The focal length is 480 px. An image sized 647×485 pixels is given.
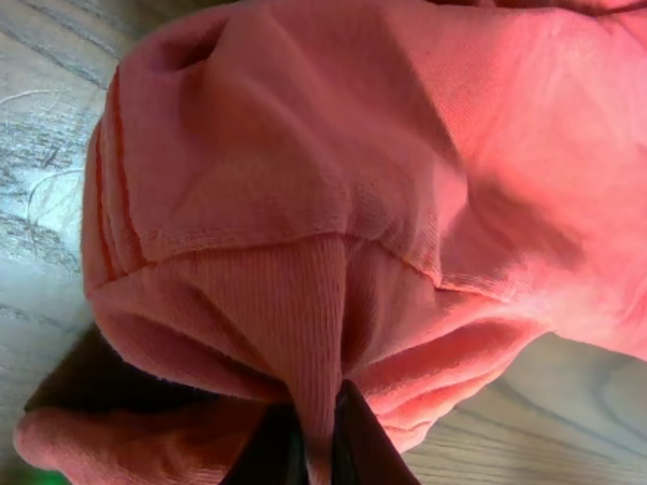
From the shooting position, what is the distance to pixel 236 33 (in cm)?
11.6

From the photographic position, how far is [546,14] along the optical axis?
154 mm

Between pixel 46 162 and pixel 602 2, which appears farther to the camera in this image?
pixel 602 2

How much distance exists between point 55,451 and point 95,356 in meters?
0.034

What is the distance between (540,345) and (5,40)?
9.74 inches

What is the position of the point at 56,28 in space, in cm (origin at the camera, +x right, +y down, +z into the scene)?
(-7.2, -5.7, 12.5)

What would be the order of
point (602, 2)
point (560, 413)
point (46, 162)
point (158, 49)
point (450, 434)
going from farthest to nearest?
point (560, 413) → point (450, 434) → point (602, 2) → point (46, 162) → point (158, 49)

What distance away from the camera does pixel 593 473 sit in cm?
31.0

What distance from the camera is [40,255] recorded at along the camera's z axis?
0.491 ft

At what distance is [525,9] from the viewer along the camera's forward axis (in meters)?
0.154

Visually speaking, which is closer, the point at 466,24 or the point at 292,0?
the point at 292,0

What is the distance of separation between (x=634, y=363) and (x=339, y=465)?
267 mm

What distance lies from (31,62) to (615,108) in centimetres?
19.3

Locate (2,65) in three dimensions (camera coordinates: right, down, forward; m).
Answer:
(-0.086, -0.047, 0.125)

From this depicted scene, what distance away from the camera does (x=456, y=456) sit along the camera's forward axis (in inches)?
10.13

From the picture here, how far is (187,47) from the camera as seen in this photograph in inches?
4.76

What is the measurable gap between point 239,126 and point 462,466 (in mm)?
236

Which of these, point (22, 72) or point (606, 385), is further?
point (606, 385)

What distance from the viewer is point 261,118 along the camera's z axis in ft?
0.347

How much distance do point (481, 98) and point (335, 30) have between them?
0.057 metres

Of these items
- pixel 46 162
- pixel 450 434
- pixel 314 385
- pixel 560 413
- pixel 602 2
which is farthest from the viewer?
pixel 560 413

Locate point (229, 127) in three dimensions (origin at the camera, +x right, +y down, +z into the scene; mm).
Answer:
(-22, -26, 108)

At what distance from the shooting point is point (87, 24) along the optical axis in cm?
12.7
